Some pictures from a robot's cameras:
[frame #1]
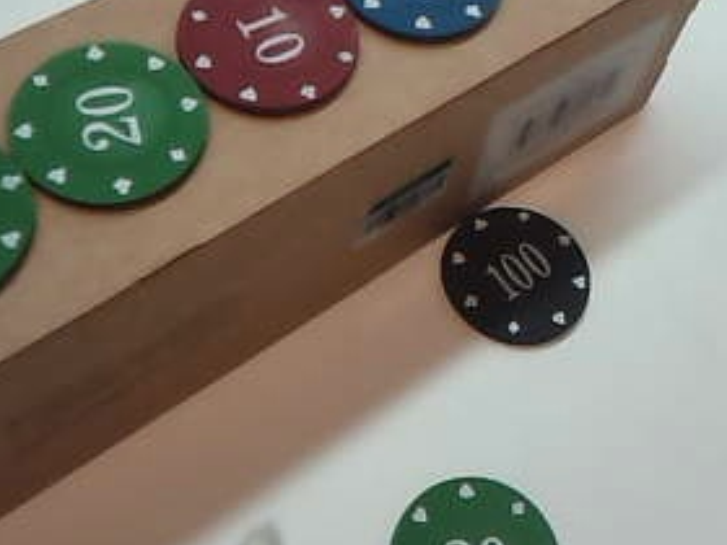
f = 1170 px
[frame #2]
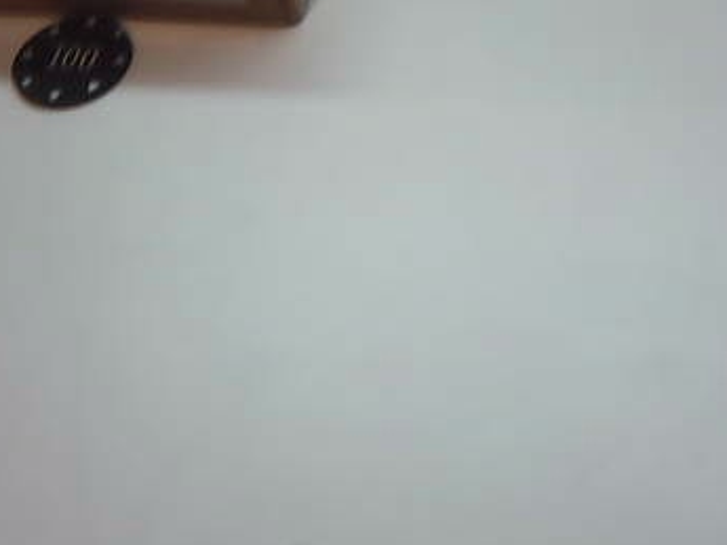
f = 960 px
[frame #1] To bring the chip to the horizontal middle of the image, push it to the left.
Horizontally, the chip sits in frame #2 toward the left.
